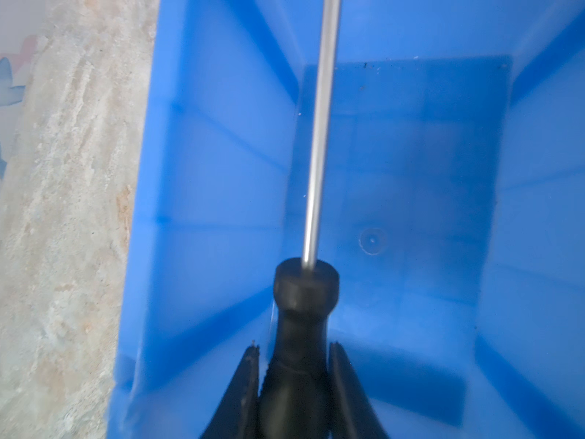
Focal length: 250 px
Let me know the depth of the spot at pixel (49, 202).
It's about 272 millimeters away.
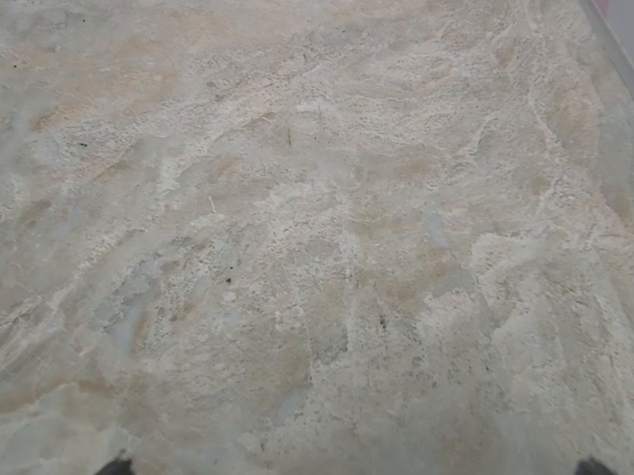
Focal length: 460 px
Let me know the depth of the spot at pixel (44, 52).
It's about 315 millimeters away.
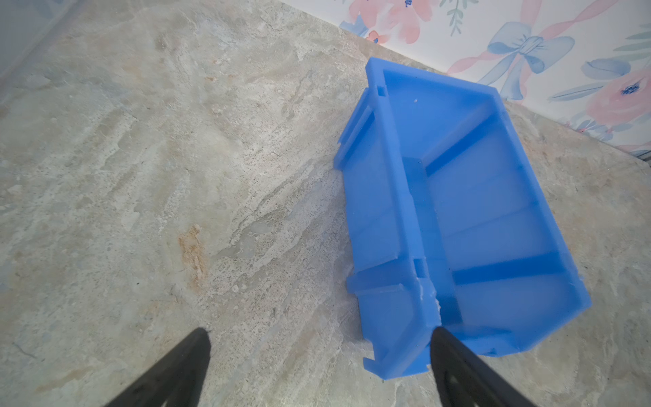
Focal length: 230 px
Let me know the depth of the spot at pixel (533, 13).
It's about 373 millimeters away.
